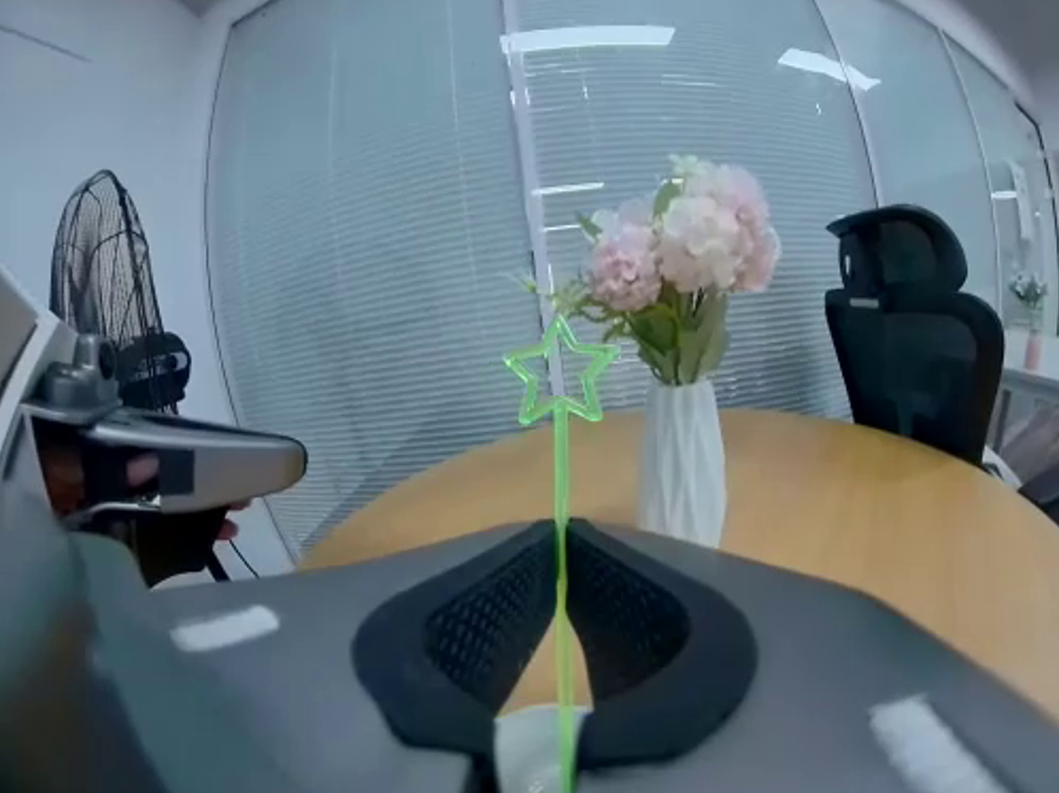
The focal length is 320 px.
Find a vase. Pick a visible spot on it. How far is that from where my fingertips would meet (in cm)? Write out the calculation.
Where the fingertips would meet: at (542, 511), depth ≈ 10.7 cm
Vase: at (681, 492), depth ≈ 21.5 cm
Forward = object depth - fingertip depth = 21.5 - 10.7 = 10.8 cm
Right of the fingertips ≈ 9.3 cm
Down from the fingertips ≈ 4.3 cm
Straight-line distance = √(forward² + right² + down²) = √(10.8² + 9.3² + 4.3²) = 14.9 cm
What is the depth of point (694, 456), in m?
0.214
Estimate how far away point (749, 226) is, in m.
0.154
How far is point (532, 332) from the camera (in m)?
0.795
